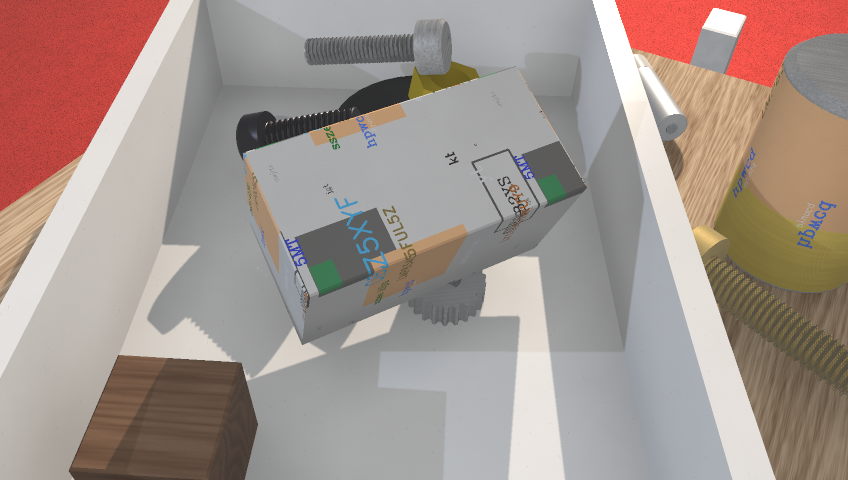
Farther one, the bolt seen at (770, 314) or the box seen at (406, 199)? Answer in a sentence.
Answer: Seen from the camera, of the bolt seen at (770, 314) and the box seen at (406, 199) the further one is the bolt.
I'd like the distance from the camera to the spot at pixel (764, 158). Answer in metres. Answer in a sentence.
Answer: The spot at pixel (764, 158) sits 0.342 metres from the camera.
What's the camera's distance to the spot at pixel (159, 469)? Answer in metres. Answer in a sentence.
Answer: The spot at pixel (159, 469) has a depth from the camera of 0.243 metres.
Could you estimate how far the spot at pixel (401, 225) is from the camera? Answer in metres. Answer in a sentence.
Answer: The distance between the lens and the spot at pixel (401, 225) is 0.279 metres.
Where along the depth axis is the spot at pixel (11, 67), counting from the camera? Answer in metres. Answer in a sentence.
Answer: The picture puts the spot at pixel (11, 67) at a depth of 2.004 metres.
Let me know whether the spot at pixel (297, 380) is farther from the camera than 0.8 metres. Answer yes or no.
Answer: no
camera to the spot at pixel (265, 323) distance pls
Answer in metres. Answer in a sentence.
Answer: Looking through the camera, the spot at pixel (265, 323) is about 0.347 metres away.
